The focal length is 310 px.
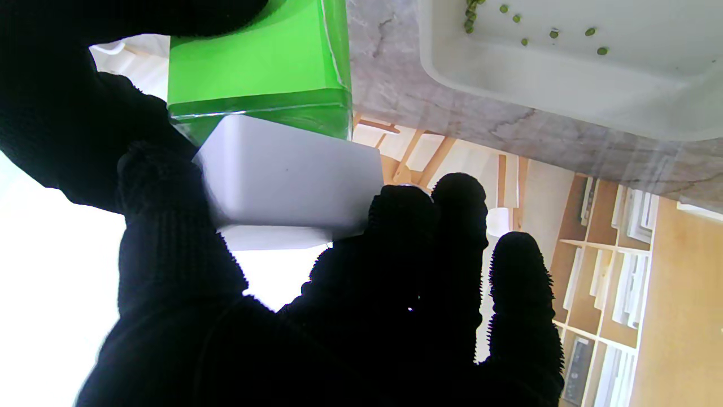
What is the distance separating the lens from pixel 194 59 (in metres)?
0.09

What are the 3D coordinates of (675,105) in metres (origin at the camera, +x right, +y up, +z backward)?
(0.250, 0.079, -0.234)

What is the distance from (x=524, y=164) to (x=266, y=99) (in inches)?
19.47

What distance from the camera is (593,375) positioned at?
1.190ft

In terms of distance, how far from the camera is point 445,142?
526 millimetres

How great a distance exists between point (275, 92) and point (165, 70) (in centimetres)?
80.3

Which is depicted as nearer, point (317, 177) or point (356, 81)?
point (317, 177)

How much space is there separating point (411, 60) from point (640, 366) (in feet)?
1.47

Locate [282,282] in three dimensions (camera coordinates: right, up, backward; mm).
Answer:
(-110, -116, -480)

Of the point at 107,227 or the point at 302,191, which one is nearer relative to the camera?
the point at 302,191

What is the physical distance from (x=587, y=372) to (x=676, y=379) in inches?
3.70

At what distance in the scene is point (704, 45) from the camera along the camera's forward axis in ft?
0.66

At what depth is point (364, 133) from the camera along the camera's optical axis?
57.6 cm

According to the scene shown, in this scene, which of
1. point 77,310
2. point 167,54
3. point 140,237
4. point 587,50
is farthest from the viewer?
point 167,54

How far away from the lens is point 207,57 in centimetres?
9.2

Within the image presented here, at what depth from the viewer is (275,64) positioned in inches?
3.56

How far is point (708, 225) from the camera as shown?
15.89 inches

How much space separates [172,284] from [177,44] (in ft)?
0.24

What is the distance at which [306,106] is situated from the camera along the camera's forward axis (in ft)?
0.30

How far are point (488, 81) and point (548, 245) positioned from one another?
0.27m

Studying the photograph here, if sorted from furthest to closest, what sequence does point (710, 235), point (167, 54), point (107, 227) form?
point (167, 54) → point (107, 227) → point (710, 235)

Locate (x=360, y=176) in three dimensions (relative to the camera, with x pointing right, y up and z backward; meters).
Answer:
(0.002, 0.011, -0.105)

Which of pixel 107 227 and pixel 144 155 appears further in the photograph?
pixel 107 227
